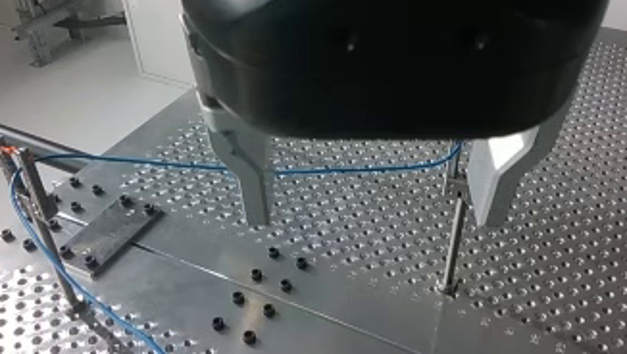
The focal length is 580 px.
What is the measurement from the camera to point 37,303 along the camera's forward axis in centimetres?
50.7

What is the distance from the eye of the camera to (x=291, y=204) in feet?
1.98

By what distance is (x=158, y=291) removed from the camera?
515 mm

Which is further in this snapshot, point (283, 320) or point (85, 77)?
point (85, 77)

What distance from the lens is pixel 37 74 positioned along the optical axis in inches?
88.64

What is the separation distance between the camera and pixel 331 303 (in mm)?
502

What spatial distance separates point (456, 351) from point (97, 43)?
2.33 metres

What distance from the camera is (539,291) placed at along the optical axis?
1.666 ft

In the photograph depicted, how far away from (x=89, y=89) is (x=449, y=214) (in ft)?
6.14

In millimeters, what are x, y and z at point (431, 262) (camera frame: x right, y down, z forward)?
(109, 79, 536)

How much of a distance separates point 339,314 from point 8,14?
9.031ft

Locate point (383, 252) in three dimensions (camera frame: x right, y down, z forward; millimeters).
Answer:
(66, 71, 548)

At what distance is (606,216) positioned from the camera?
1.908 ft

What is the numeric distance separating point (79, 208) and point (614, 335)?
50.7cm

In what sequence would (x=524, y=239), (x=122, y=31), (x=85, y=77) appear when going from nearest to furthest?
(x=524, y=239) → (x=85, y=77) → (x=122, y=31)

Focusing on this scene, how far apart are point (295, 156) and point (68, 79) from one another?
71.84 inches

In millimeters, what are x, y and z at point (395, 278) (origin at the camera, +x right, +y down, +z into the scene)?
(73, 91, 523)

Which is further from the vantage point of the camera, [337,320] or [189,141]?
[189,141]

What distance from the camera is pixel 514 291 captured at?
1.669 ft

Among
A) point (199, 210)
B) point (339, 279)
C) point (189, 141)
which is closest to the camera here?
point (339, 279)

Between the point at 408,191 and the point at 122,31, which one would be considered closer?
the point at 408,191

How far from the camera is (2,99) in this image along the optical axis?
6.971ft

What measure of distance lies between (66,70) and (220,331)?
2065 millimetres
